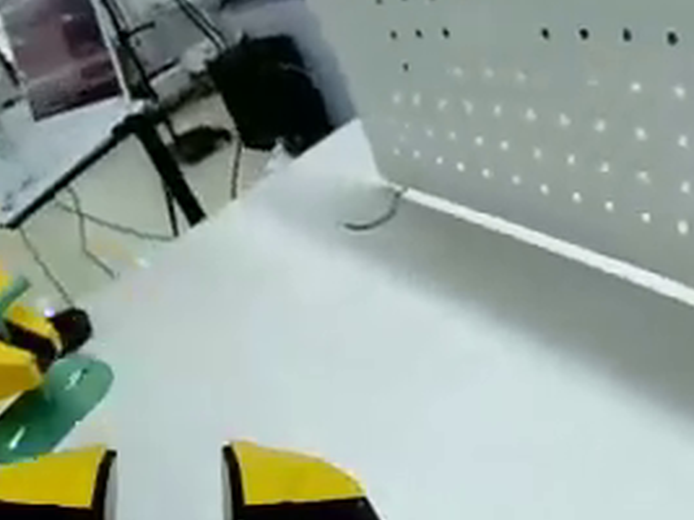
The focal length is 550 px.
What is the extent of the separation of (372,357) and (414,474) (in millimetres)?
96

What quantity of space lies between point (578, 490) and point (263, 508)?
0.208 m

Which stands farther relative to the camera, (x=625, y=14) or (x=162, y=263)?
(x=162, y=263)

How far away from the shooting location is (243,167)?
2.777 m

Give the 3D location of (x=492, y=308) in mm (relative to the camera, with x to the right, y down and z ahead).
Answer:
(96, 32, 350)

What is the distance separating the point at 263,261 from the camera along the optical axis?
1.612 ft

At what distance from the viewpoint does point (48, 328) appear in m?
0.123

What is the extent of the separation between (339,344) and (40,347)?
265 mm

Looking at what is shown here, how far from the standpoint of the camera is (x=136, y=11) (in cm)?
432.2

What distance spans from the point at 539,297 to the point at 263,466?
0.281m

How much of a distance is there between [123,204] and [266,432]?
3.002 meters

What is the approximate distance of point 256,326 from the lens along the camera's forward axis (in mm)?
419

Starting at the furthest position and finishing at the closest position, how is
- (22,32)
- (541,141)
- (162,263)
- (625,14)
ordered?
(22,32) → (162,263) → (541,141) → (625,14)

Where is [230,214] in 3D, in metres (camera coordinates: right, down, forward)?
(-0.128, -0.050, 0.589)

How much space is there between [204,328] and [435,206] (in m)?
0.217

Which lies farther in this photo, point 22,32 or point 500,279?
point 22,32

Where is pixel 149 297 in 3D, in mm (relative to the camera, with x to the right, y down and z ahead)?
(-188, 39, 504)

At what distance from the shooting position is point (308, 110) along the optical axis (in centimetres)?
255.6

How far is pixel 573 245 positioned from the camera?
364 millimetres

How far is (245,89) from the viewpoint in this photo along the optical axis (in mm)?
2536

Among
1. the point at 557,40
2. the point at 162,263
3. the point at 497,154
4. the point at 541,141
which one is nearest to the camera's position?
the point at 557,40

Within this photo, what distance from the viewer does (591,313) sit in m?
0.314

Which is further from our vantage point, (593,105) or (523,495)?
(593,105)
